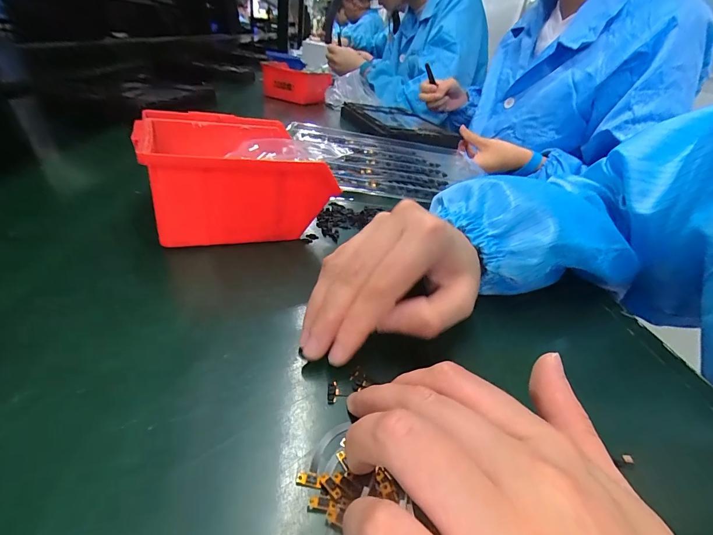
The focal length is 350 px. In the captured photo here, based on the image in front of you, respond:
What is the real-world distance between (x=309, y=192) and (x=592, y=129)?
22.09 inches

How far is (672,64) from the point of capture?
48.1cm

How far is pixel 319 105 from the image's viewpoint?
819 mm

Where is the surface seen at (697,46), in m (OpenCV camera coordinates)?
(0.465, -0.301, 0.475)

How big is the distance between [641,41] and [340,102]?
566 mm

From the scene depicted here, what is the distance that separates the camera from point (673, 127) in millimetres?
266

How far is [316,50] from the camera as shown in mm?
1227

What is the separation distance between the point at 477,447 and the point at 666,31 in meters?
0.655

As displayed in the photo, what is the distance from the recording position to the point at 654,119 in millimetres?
508

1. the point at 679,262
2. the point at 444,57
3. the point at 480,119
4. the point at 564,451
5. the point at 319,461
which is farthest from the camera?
the point at 444,57

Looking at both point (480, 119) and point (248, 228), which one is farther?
point (480, 119)

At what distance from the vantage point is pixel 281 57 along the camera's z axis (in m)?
1.092

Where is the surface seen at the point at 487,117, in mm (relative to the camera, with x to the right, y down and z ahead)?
(279, -320, 744)

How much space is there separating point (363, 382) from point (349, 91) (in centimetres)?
79.7

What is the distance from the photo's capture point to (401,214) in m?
0.187

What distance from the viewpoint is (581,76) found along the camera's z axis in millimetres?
553

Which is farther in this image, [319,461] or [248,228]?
[248,228]

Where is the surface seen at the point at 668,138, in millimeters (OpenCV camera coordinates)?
(238, -98, 266)

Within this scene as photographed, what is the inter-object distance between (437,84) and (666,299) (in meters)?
0.618

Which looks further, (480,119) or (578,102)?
(480,119)

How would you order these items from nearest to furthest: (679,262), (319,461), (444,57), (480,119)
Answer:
(319,461), (679,262), (480,119), (444,57)

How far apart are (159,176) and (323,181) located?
0.340ft

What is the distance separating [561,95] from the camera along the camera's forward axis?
1.892ft
